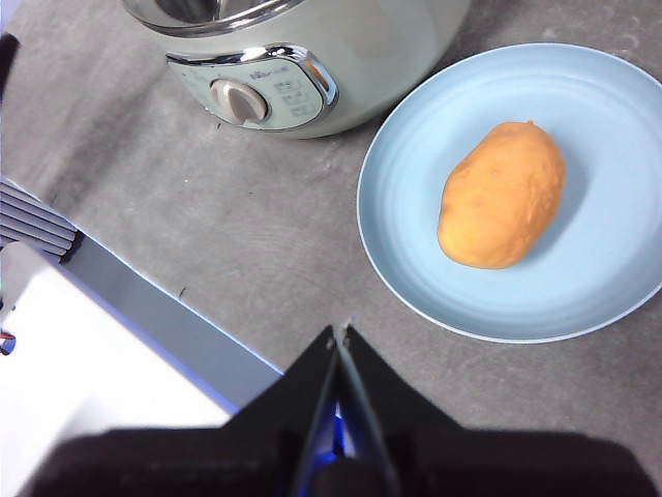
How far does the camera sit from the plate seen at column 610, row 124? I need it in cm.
It's about 29.7 cm away.
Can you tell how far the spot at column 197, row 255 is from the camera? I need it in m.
Maybe 0.396 m.
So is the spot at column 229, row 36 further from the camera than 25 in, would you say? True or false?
False
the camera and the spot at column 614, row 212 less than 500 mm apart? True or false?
True
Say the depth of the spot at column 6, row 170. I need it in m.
I'd estimate 0.550 m.
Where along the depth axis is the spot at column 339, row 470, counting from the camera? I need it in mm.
Somewhere near 69 mm.
